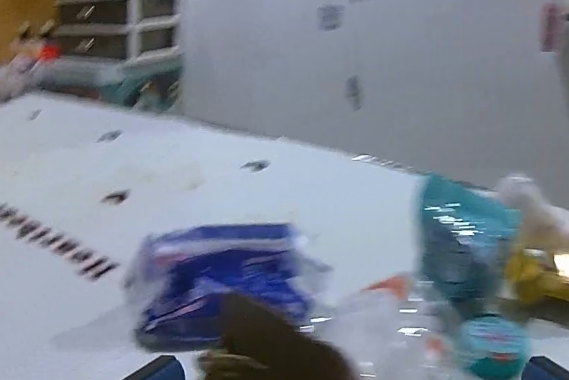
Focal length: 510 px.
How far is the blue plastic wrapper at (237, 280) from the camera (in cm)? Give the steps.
Actual size ≈ 14.1 cm
Opposite edges: (125, 301), (326, 265)
Size in pixels = √((326 - 125)² + (301 - 265)²) = 204 px
Distance from the camera = focal length · actual size / size in pixels = 510 · 14.1 / 204 = 35.2 cm
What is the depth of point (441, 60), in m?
1.046
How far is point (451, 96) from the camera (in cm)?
107.3
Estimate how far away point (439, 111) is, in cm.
110.0
